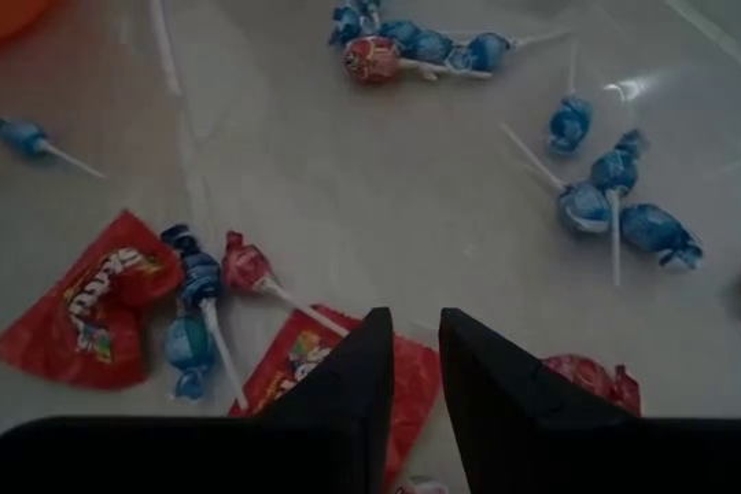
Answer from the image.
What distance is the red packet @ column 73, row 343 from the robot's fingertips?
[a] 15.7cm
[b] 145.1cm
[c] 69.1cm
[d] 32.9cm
[a] 15.7cm
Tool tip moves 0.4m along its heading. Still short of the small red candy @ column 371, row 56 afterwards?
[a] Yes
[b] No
[b] No
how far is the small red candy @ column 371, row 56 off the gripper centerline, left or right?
Left by 1.4cm.
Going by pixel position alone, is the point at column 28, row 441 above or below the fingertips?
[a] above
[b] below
[b] below
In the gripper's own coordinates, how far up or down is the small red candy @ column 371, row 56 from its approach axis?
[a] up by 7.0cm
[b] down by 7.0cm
[a] up by 7.0cm
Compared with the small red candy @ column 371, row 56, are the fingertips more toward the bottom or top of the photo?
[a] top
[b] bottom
[b] bottom
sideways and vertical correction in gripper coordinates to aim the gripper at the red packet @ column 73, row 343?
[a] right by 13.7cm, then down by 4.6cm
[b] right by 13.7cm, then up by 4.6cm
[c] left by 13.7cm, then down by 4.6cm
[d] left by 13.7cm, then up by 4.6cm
[c] left by 13.7cm, then down by 4.6cm
